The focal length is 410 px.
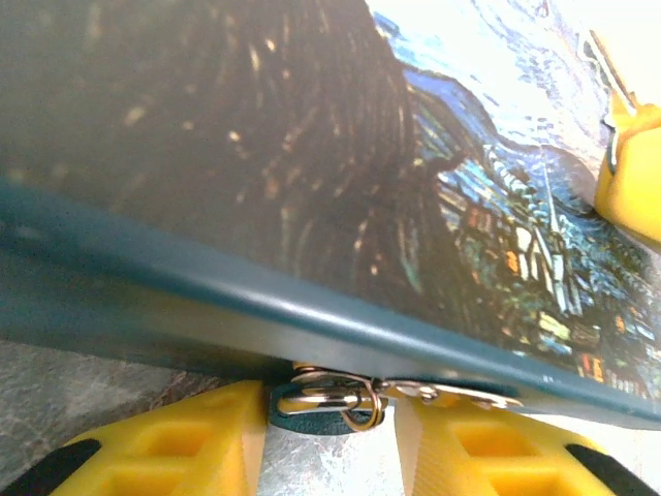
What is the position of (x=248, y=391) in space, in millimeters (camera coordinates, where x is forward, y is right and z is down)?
(83, -16, 29)

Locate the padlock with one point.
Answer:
(322, 406)

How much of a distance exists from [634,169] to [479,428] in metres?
0.051

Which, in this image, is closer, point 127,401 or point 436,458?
point 436,458

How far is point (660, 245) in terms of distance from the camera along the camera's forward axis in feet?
0.229

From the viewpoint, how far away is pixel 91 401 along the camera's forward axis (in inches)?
3.23

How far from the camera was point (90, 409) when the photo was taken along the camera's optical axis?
0.082 meters

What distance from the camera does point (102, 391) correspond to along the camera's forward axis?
84 mm

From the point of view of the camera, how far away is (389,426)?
0.423 ft

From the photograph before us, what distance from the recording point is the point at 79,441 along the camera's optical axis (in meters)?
0.064

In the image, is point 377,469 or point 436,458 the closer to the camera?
point 436,458

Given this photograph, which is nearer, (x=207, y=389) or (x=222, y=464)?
(x=222, y=464)

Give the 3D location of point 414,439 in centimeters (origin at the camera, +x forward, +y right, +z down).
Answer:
(7.6, 1.7, 3.6)

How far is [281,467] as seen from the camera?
0.103 m

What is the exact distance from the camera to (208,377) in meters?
0.096

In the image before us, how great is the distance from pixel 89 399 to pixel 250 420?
0.112ft

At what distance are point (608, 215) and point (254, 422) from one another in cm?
7.8

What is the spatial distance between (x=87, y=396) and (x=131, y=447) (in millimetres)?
26
